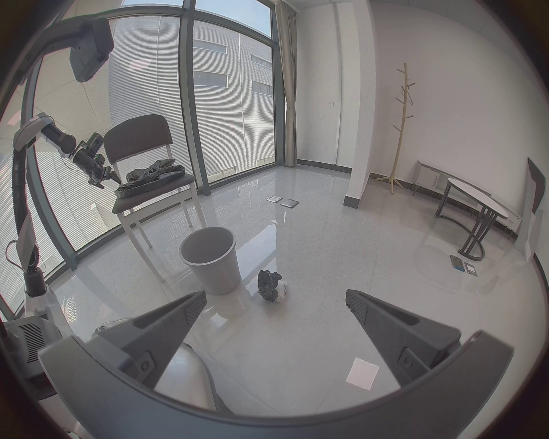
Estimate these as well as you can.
(1) I need to know which of the spot at pixel (166, 285) and the spot at pixel (232, 157) is farther from the camera. Reply in plain English.
Solution: The farther one is the spot at pixel (232, 157).
(2) I need to know which of the spot at pixel (258, 344) and the spot at pixel (306, 260) is farther from the camera. Reply in plain English.
Solution: The farther one is the spot at pixel (306, 260).
(3) I need to know which of the spot at pixel (365, 207) and the spot at pixel (244, 149) is farther from the camera. Reply in plain English.
Solution: The farther one is the spot at pixel (244, 149).
(4) Can you tell how far the spot at pixel (292, 301) is from the camera, in cm? Reply in plain English.
Solution: Approximately 56.8 cm.
(5) The spot at pixel (258, 344) and the spot at pixel (232, 157): distance, in cm? Reply in plain English.
Solution: Straight line: 191.1 cm.
(6) Measure how far the spot at pixel (292, 301) and the spot at pixel (306, 260) are from each other. (in cm) Reply in plain English.
Solution: Roughly 25.0 cm in a straight line.
